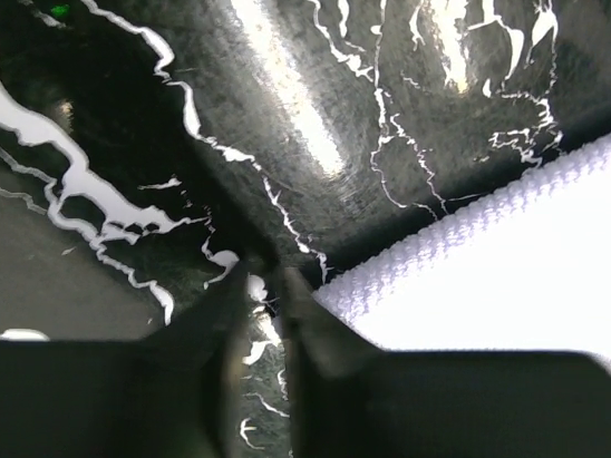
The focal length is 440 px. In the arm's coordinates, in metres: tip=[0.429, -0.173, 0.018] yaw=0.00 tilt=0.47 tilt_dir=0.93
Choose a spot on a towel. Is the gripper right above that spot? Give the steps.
Towel: at (517, 270)
Where the gripper would land: (258, 267)
Gap right in the picture: about 0.107 m
Gap up in the picture: about -0.015 m
Picture right, in the arm's axes = (cos(yaw), sin(yaw)) = (cos(0.00), sin(0.00)) = (1.000, 0.000)
Picture up, in the arm's axes = (-sin(yaw), cos(yaw)) = (0.000, 1.000)
Move = gap right * picture right + gap up * picture up = 0.107 * (1.000, 0.000) + (-0.015) * (0.000, 1.000) = (0.107, -0.015) m
Target = tip + move = (0.429, -0.173) + (0.107, -0.015) = (0.536, -0.188) m
Length of the move = sqrt(0.107^2 + (-0.015)^2) = 0.108 m
Lined up (within 0.02 m)? 0.108 >= 0.02, so no
